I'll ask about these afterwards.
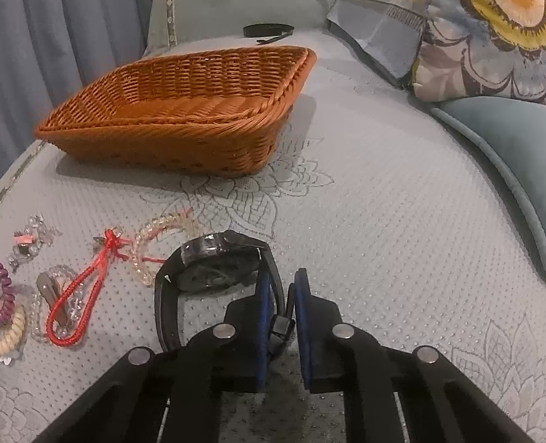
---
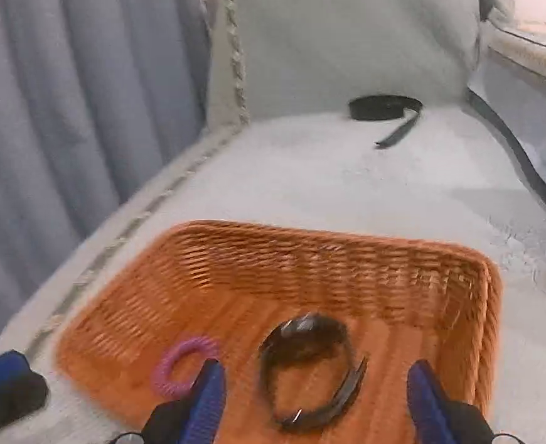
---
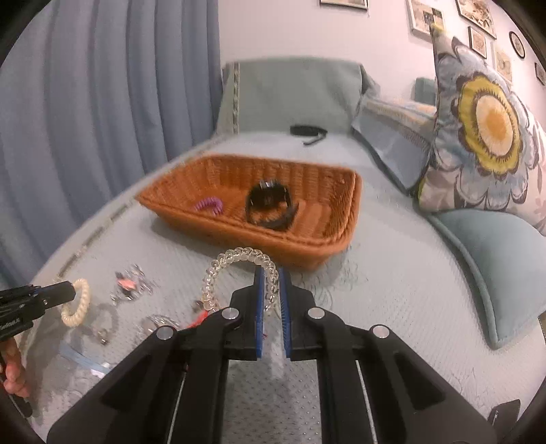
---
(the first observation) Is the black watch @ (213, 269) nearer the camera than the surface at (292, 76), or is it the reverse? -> black watch @ (213, 269)
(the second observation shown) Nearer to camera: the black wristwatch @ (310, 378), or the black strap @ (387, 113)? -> black wristwatch
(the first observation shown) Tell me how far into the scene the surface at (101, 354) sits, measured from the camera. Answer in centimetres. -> 12.0
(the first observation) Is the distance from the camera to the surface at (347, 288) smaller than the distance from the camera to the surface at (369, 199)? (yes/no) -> yes
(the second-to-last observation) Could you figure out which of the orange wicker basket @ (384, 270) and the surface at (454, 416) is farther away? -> orange wicker basket @ (384, 270)
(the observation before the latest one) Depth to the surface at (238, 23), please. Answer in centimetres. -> 103.5
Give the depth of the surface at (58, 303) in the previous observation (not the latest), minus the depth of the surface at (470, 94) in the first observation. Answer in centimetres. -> 19.1
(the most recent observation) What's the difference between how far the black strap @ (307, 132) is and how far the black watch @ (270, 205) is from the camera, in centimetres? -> 64.5
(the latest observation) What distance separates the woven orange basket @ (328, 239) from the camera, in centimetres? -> 17.0
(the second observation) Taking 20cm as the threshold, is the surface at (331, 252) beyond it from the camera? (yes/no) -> yes
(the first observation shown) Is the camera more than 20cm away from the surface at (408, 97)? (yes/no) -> yes
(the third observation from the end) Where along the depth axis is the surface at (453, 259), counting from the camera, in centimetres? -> 15.6
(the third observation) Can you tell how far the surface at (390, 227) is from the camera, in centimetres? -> 29.8
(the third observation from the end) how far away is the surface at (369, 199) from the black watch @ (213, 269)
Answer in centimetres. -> 12.5
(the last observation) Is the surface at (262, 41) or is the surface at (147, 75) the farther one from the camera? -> surface at (262, 41)
